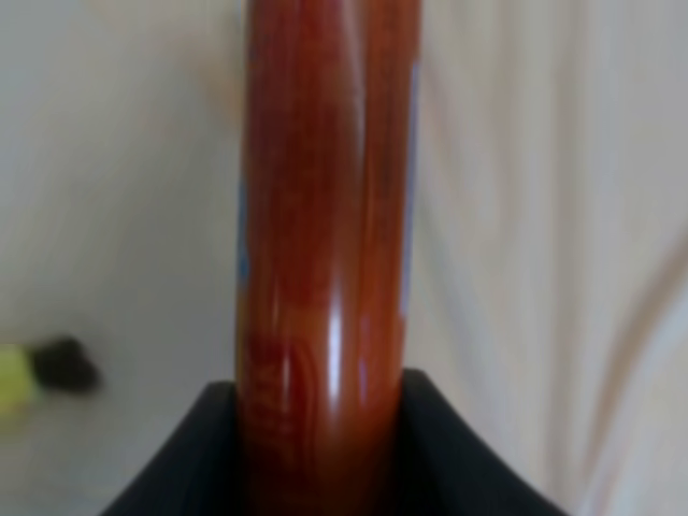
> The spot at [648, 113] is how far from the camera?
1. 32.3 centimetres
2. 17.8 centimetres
1. 32.3 centimetres
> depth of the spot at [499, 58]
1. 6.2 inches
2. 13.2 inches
2. 13.2 inches
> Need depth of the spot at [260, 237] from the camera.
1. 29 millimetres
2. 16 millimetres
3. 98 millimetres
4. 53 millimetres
3. 98 millimetres
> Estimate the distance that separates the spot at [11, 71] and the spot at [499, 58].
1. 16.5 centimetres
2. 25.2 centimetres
2. 25.2 centimetres
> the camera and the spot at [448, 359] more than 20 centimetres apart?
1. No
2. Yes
2. Yes
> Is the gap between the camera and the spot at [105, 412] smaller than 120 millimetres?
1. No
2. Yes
1. No
